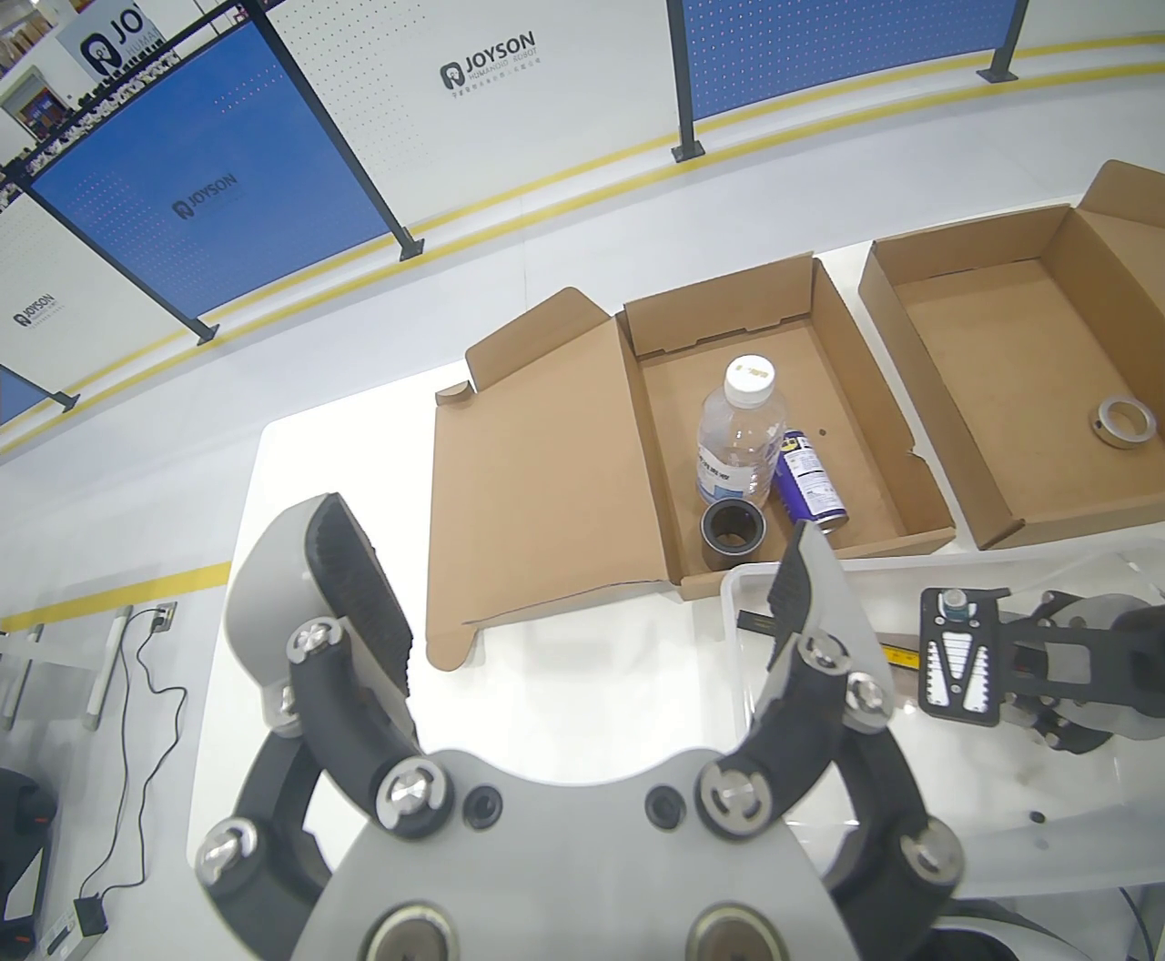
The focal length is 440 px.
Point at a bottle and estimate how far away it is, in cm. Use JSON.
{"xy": [742, 425], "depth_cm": 29.6}
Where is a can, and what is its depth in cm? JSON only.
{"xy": [806, 491], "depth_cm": 37.1}
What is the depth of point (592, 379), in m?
0.47
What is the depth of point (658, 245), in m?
1.81
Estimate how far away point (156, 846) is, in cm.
124.3
